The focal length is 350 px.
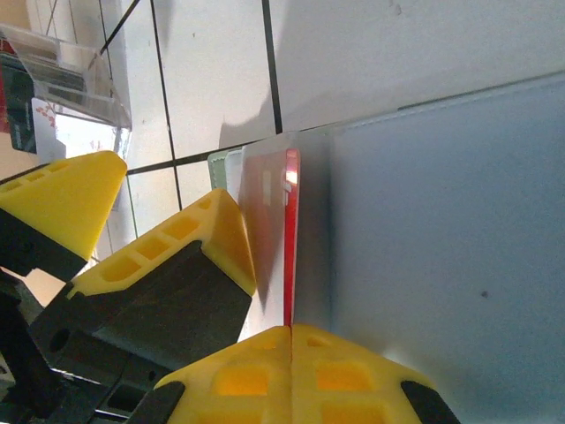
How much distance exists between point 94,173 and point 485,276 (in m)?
0.19

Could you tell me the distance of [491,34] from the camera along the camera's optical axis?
0.07m

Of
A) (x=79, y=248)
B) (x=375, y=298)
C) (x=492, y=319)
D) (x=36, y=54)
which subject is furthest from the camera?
(x=36, y=54)

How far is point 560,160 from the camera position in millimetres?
65

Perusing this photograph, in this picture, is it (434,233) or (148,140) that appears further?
(148,140)

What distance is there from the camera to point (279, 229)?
104 mm

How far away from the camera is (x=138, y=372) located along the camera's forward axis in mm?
100

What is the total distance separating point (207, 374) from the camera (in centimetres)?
6.6

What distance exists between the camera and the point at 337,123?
10.5cm

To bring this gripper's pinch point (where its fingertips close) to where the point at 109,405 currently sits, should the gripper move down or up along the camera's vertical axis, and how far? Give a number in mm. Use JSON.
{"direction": "down", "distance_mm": 20}

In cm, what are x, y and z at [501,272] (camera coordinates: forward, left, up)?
(7.4, -4.7, -1.2)

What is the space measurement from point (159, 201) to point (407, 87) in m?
0.19

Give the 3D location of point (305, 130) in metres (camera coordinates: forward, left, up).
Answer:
(0.114, -0.008, 0.028)

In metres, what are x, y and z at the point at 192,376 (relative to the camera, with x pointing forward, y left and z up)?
(0.065, 0.017, -0.030)

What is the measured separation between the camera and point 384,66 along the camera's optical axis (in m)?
0.09

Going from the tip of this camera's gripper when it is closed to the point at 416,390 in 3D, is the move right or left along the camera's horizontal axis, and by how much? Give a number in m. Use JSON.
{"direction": "right", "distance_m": 0.021}

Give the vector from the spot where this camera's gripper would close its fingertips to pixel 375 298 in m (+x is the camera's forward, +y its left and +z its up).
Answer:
(0.011, -0.026, 0.010)

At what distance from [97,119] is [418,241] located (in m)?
0.24

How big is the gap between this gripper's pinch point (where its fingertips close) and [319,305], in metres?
0.03

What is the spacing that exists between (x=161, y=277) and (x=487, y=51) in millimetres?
95

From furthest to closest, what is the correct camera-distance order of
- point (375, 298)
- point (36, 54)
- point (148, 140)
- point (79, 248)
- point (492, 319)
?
point (36, 54), point (148, 140), point (79, 248), point (375, 298), point (492, 319)

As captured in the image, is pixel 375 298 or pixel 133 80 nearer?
pixel 375 298

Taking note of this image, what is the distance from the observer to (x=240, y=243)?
0.13 metres

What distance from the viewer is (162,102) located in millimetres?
204

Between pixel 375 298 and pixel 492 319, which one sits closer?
pixel 492 319

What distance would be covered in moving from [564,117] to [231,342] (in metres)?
0.11

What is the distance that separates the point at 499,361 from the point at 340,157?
0.07m
